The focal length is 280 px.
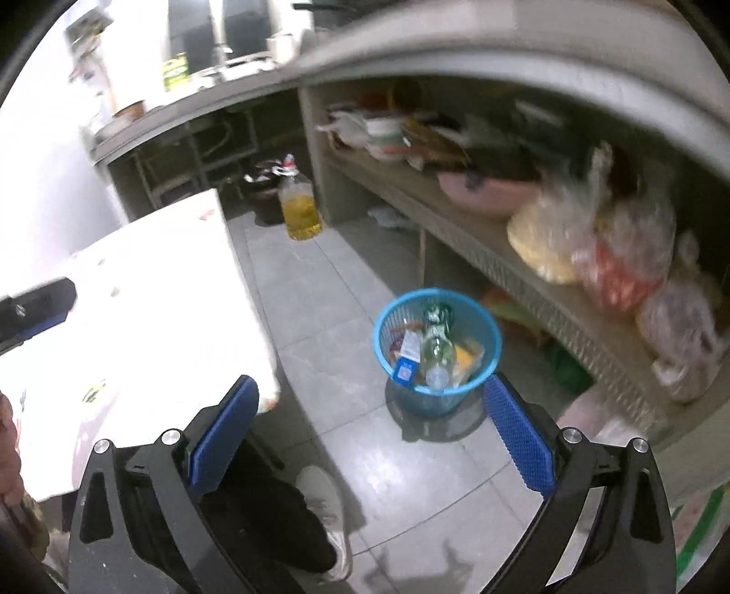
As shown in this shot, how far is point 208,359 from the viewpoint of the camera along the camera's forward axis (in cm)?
20.0

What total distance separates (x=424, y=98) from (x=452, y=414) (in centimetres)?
124.5

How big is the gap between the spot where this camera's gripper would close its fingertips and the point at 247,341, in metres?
0.129

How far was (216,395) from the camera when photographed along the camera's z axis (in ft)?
0.576

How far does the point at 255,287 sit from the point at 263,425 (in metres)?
0.569

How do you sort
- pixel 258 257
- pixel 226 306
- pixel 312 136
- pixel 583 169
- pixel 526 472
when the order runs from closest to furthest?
pixel 526 472
pixel 226 306
pixel 583 169
pixel 312 136
pixel 258 257

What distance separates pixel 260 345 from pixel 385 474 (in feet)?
1.619

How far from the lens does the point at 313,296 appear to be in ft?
3.161

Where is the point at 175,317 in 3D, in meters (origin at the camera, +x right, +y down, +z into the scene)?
(-0.204, 0.019, 0.238)

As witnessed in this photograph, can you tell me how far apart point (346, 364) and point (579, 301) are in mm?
591

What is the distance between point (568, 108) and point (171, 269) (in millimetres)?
919

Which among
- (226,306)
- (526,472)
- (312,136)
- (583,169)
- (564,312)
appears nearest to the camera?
(526,472)

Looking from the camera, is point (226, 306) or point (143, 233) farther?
point (143, 233)

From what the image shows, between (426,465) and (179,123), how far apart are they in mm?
1513

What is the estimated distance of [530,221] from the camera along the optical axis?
17.94 inches

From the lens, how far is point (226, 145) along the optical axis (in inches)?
47.88

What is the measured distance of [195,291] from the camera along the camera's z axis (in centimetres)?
26.5

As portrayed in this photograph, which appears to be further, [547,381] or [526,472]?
[547,381]

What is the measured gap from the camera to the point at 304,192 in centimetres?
113.6

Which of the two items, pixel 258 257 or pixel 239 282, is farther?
pixel 258 257

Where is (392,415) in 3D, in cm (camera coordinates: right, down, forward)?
(4.8, 28.2, 63.9)

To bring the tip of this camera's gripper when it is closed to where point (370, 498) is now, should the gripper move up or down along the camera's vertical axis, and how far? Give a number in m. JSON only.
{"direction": "down", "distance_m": 0.393}

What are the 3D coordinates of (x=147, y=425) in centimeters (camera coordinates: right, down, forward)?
(-18.1, 10.1, 15.3)

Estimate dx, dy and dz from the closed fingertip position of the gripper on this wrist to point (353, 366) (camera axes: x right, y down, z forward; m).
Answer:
(-0.051, 0.146, 0.620)

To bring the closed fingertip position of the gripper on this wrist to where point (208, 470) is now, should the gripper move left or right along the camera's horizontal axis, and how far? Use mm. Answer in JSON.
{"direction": "left", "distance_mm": 49}

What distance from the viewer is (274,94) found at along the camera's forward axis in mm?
1071

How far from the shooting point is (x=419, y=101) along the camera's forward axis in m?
1.021
